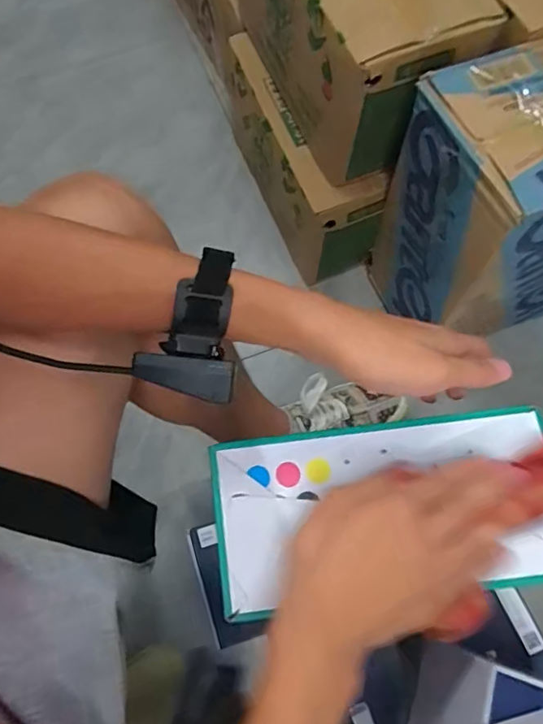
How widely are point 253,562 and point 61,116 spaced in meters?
1.22

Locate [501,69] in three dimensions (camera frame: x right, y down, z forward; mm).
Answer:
(239, -308, 559)

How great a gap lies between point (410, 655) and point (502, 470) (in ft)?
0.84

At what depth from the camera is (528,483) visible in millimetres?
413

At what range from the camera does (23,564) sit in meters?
0.40

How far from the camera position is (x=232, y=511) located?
0.42 meters

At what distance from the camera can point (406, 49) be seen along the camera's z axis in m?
0.55

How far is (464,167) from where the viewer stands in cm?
56.0

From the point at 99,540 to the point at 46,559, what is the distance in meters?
0.04

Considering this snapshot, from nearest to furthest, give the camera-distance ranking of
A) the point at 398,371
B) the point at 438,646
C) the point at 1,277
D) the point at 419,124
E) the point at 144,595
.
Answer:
1. the point at 1,277
2. the point at 398,371
3. the point at 438,646
4. the point at 419,124
5. the point at 144,595

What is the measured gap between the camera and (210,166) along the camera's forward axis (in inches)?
40.97

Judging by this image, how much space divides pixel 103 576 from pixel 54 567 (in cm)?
4.1

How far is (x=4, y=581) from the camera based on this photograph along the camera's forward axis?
1.280ft

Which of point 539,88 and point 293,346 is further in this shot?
point 539,88

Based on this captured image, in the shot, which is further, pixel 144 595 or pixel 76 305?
pixel 144 595

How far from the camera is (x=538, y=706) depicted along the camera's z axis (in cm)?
38.1

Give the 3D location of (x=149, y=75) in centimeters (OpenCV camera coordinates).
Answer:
(-25.2, -58.4, 104.3)

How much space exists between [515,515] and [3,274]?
0.39m

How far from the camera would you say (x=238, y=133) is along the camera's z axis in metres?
0.90

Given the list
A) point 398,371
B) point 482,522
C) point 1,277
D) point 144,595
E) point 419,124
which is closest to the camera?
point 1,277

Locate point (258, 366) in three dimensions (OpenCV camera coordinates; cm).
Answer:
(-2.5, 0.6, 90.1)

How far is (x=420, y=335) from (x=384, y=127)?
371 mm

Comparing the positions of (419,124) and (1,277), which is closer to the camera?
(1,277)
